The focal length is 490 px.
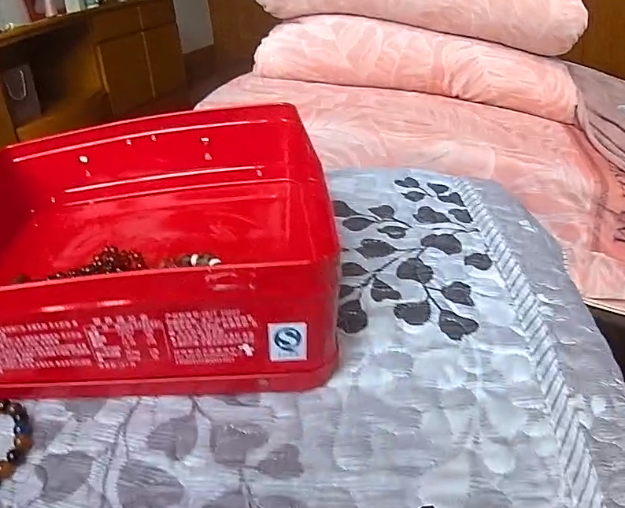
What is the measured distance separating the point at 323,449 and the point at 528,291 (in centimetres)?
17.2

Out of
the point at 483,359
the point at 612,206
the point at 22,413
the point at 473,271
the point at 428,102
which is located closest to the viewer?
the point at 22,413

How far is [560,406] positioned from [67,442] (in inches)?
9.15

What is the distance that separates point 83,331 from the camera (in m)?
0.181

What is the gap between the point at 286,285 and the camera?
0.590 feet

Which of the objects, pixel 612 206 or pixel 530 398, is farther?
pixel 612 206

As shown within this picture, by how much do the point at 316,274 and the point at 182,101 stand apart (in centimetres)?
267.1

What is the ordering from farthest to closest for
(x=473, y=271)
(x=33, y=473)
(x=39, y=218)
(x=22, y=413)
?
(x=39, y=218) > (x=473, y=271) > (x=22, y=413) > (x=33, y=473)

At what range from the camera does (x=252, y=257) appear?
11.95 inches

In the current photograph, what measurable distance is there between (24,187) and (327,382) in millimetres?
316

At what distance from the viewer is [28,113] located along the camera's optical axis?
1.728 meters

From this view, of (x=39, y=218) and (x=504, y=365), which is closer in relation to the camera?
(x=504, y=365)

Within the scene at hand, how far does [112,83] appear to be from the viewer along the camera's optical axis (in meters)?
2.182

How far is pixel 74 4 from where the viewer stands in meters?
1.916

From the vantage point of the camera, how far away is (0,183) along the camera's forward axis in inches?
13.26

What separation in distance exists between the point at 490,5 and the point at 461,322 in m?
0.732

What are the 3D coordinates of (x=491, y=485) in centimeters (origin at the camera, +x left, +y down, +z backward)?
(-7.6, 8.6, -17.0)

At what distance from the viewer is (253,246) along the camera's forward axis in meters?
0.318

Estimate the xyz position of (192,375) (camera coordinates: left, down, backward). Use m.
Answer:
(0.052, 0.052, -0.200)

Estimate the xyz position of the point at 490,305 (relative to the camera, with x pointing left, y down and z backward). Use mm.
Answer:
(-104, 24, -267)

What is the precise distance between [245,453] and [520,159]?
65.5cm

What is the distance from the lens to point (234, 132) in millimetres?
374

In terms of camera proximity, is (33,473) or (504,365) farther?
(504,365)
